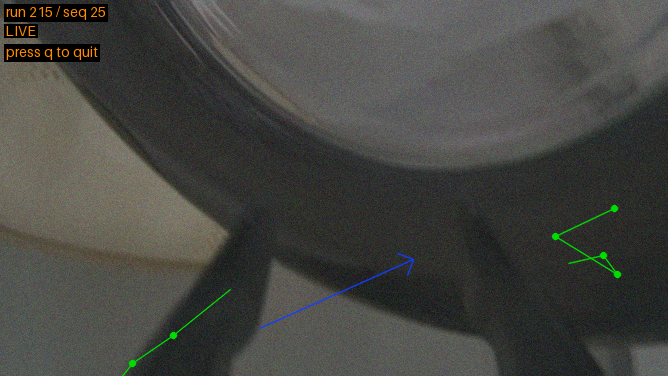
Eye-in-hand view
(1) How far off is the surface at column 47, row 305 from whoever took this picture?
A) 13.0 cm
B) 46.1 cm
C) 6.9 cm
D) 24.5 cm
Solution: B
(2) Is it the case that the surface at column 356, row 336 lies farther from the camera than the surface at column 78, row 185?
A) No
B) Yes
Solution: B
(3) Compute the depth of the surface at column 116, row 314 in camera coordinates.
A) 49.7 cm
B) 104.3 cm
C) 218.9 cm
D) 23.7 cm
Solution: A
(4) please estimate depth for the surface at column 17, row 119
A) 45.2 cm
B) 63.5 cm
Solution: A
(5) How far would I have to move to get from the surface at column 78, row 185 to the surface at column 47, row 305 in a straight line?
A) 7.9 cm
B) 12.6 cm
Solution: B
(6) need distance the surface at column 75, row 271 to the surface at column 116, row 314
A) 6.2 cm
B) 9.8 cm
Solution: A
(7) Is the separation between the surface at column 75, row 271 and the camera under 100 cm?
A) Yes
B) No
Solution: A
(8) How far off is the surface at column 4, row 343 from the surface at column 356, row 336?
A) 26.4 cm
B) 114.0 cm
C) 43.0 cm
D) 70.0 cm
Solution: C
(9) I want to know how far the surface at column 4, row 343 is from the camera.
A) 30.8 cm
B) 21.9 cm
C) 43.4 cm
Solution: C
